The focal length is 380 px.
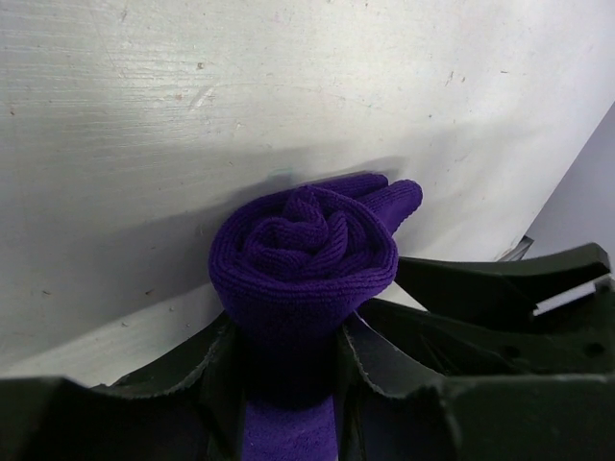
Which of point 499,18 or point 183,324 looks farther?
point 499,18

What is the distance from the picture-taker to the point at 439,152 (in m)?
0.23

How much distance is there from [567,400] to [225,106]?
108 millimetres

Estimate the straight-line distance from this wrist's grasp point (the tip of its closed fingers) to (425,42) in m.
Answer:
0.12

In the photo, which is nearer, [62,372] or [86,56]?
[86,56]

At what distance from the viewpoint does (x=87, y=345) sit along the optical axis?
0.13 meters

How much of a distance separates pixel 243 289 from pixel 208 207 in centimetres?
3.8

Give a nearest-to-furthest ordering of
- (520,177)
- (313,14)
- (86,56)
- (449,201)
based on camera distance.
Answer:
(86,56) < (313,14) < (449,201) < (520,177)

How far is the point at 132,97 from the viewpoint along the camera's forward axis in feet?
0.31

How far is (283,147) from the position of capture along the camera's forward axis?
13.8cm

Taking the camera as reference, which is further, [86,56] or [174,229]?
[174,229]

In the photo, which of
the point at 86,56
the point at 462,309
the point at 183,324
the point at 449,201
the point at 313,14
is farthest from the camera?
the point at 449,201

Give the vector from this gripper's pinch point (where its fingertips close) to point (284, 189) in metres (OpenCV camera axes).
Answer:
(-0.004, -0.042, 0.004)

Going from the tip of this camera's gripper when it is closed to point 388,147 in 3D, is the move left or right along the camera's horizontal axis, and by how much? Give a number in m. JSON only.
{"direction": "right", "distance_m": 0.045}

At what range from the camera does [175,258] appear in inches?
5.30

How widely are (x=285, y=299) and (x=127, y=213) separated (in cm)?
5.4

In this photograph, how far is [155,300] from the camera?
140mm

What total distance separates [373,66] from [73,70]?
0.339 ft

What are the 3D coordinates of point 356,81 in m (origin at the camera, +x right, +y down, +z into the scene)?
(0.017, -0.059, 0.144)

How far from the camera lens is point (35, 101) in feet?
0.27

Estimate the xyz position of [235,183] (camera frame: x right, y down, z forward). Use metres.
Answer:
(-0.028, -0.018, 0.133)

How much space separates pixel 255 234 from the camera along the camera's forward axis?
0.401 ft

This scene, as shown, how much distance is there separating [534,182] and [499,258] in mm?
171

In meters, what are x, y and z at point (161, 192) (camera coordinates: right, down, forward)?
(-0.047, -0.013, 0.115)

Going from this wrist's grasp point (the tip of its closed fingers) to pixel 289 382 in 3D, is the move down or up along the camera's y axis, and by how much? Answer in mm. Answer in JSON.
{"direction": "down", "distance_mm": 26}

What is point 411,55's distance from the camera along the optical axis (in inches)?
6.20

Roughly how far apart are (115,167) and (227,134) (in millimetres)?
35
